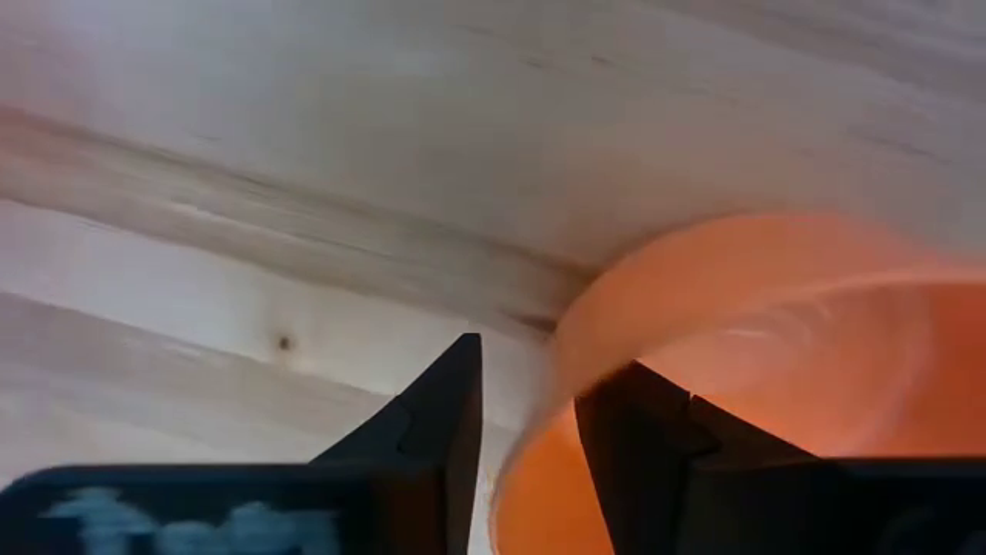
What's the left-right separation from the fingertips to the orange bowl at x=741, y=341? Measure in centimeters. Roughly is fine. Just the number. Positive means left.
-5
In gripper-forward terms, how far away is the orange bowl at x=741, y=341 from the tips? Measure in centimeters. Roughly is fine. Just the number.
1
